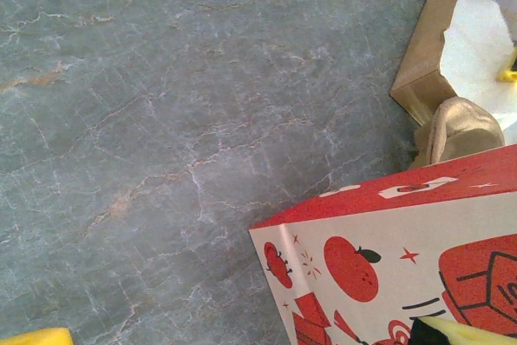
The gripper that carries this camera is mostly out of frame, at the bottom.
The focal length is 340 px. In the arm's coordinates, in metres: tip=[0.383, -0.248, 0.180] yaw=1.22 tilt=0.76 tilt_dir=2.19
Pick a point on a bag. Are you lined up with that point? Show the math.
Bag: pixel (373, 255)
Spot straight below the gripper: (131, 293)
Error right in the picture ≈ 0.092 m
Error up in the picture ≈ 0.023 m
Picture right, in the arm's axes = (cos(yaw), sin(yaw)) = (cos(1.22), sin(1.22)) = (0.344, 0.939)
Picture up, in the arm's axes = (-sin(yaw), cos(yaw)) = (-0.939, 0.344)
Move = error right × picture right + error up × picture up = 0.092 × (0.344, 0.939) + 0.023 × (-0.939, 0.344) = (0.010, 0.094) m
Goal = tip + move = (0.383, -0.248) + (0.010, 0.094) = (0.393, -0.154) m
Distance to move = √(0.010² + 0.094²) = 0.095 m
Lined up (within 0.02 m)? 0.095 ≥ 0.02, so no
